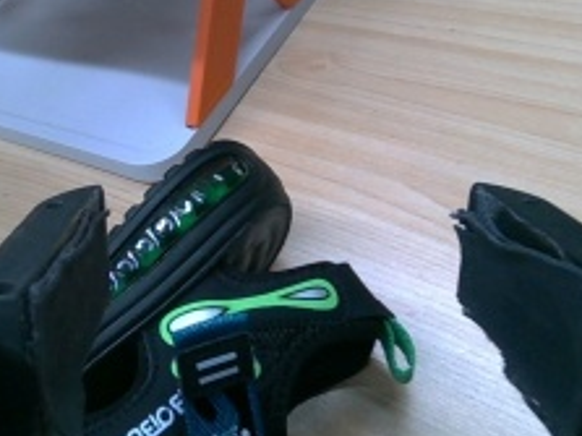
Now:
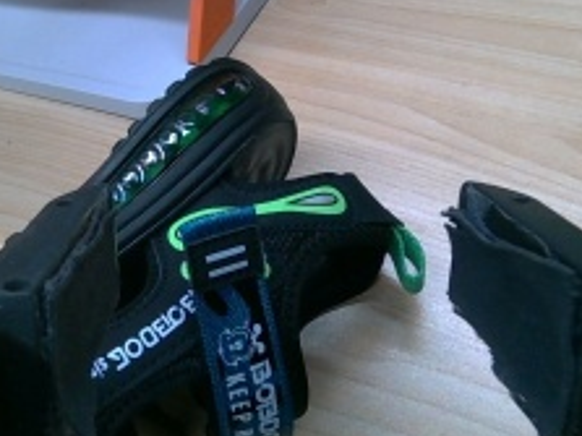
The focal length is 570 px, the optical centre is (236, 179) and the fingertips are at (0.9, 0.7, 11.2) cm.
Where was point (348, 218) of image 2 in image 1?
[340, 312]
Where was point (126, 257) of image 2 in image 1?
[117, 349]
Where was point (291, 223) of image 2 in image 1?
[282, 318]
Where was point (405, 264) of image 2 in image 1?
[396, 356]
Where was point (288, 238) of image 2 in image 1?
[279, 335]
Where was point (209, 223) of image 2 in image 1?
[201, 330]
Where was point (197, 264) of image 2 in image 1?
[187, 370]
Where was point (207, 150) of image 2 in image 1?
[203, 238]
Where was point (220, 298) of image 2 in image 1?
[209, 403]
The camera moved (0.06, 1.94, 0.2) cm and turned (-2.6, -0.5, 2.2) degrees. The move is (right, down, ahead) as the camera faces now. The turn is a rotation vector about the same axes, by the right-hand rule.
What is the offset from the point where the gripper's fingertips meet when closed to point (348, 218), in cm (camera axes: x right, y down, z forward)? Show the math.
In image 1: (340, 312)
Lens distortion: small
Without the rotation = (340, 312) rotated by (2.6, 0.5, -2.2) degrees = (349, 281)
Parallax in y = 281 - 218 = 63 px
Pixels from centre = 281 - 179 = 102 px
Depth = (focal length * move down - pixels from centre * move ahead) / parallax = (570 * 1.94 - 102 * 0.2) / 63 = (1105.8 - 20.4) / 63 = 1085.4 / 63 = 17.2 cm
Right of the camera = (x - centre x) * depth / focal length = (348 - 236) * 17.2 / 570 = 3.4 cm
Down from the camera = (y - centre y) * depth / focal length = (218 - 179) * 17.2 / 570 = 1.2 cm
Offset = (right, down, depth) - fingertips = (3.4, 1.2, 17.2) - (0.9, 0.7, 11.2) = (2.5, 0.5, 6.0) cm
Between the fingers? no
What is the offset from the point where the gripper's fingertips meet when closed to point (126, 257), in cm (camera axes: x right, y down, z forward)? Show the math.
In image 1: (117, 349)
Lens distortion: small
Without the rotation = (117, 349) rotated by (2.6, 0.5, -2.2) degrees = (130, 325)
Parallax in y = 325 - 257 = 68 px
Pixels from centre = 325 - 179 = 146 px
Depth = (focal length * move down - pixels from centre * move ahead) / parallax = (570 * 1.94 - 146 * 0.2) / 68 = (1105.8 - 29.2) / 68 = 1076.6 / 68 = 15.8 cm
Right of the camera = (x - centre x) * depth / focal length = (126 - 236) * 15.8 / 570 = -3.0 cm
Down from the camera = (y - centre y) * depth / focal length = (257 - 179) * 15.8 / 570 = 2.2 cm
Offset = (right, down, depth) - fingertips = (-3.0, 2.2, 15.8) - (0.9, 0.7, 11.2) = (-3.9, 1.5, 4.6) cm
Between the fingers? no
